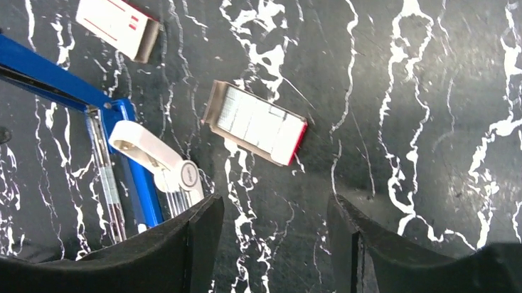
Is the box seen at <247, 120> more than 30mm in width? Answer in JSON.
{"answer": true}

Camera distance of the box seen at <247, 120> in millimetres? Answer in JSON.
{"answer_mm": 242}

